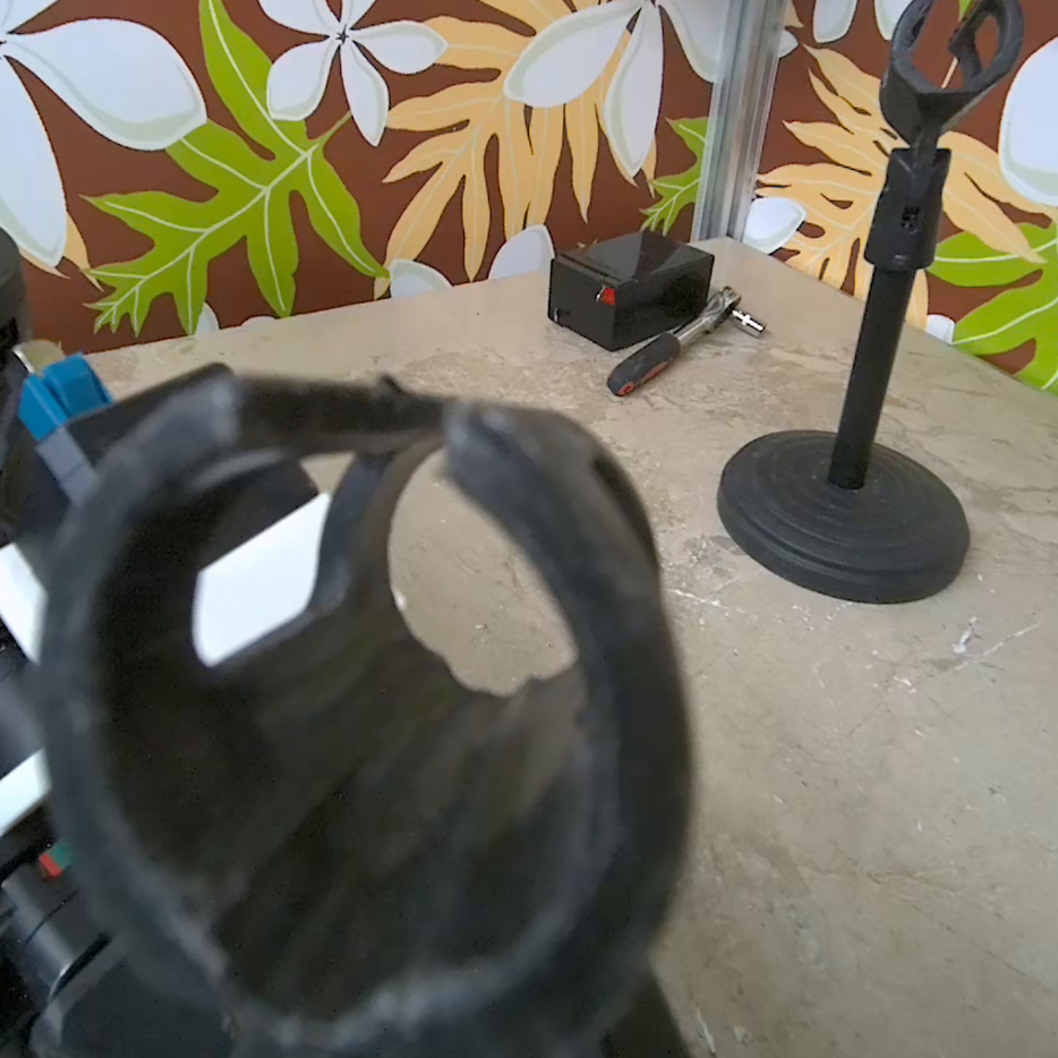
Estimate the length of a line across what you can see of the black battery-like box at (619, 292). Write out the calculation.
Actual size ≈ 12.3 cm
Edges: (548, 313), (713, 265)
Apparent size = √((713 − 548)² + (313 − 265)²) = 172 px
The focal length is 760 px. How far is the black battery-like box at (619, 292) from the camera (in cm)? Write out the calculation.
Depth = focal length × actual size ÷ apparent size = 760 × 12.3 ÷ 172 = 54.3 cm
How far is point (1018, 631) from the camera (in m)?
0.33
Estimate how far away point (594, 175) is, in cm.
70.4
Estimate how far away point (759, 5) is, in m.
0.66
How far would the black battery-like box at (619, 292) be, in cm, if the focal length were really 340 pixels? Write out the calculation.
Depth = focal length × actual size ÷ apparent size = 340 × 12.3 ÷ 172 = 24.3 cm
